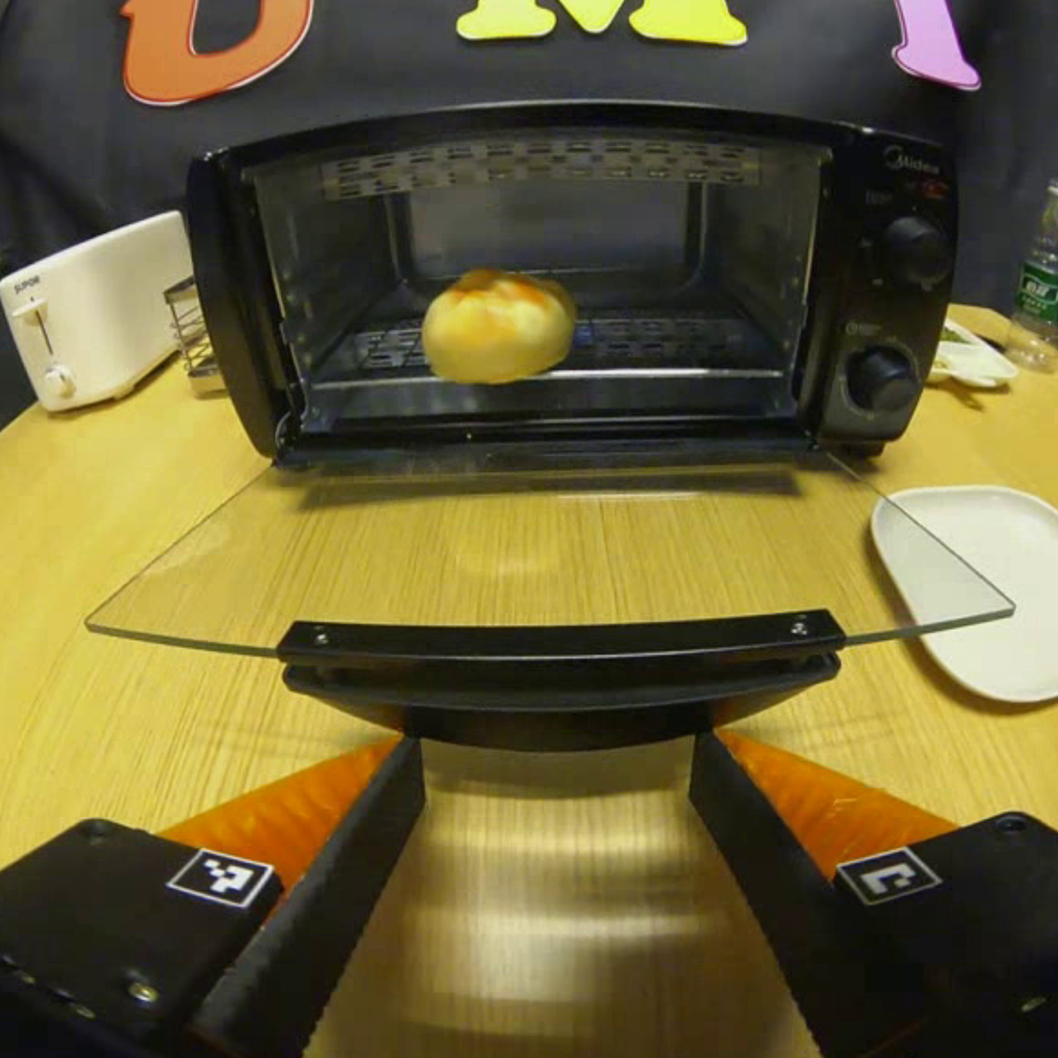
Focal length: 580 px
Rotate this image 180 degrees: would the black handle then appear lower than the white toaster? no
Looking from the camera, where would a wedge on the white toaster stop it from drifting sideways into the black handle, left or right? right
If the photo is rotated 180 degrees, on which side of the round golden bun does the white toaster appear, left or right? right
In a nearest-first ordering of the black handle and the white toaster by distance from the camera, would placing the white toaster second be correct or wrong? correct
